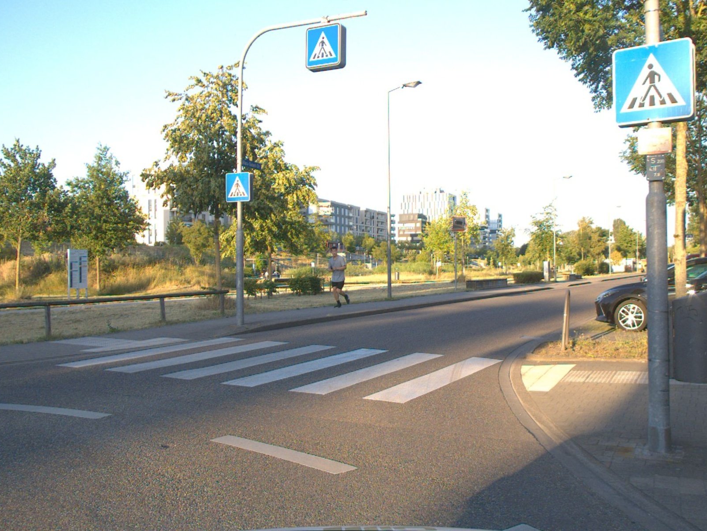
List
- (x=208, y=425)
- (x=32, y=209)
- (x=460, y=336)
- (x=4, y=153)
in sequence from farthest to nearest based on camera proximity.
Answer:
(x=32, y=209) > (x=4, y=153) > (x=460, y=336) > (x=208, y=425)

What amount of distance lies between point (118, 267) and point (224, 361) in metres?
36.1

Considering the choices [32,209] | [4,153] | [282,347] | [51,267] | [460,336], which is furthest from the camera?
[51,267]

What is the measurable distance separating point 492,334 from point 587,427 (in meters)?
8.36

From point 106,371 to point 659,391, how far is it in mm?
7111

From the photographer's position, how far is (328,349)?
485 inches

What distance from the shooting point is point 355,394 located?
26.8 ft

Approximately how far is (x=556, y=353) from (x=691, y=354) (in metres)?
1.93

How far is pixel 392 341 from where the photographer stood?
1344 centimetres

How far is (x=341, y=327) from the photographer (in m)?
16.4

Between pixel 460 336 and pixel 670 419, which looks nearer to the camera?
pixel 670 419

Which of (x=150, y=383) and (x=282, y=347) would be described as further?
(x=282, y=347)

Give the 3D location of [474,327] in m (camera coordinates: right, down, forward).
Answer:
(2.82, 1.37, 16.71)

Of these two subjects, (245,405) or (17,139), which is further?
(17,139)

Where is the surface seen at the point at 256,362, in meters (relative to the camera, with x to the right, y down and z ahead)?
(-1.47, 1.39, 10.71)

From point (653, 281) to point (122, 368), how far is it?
11.0 meters

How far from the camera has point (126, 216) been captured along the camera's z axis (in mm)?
41305

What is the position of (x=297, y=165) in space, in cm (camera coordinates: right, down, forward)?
(-257, -433, 3236)

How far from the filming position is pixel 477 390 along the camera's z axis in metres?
8.64

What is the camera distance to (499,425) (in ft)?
22.6

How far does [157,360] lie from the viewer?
10.8m

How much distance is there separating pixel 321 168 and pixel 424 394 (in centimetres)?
2476

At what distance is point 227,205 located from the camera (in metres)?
18.6
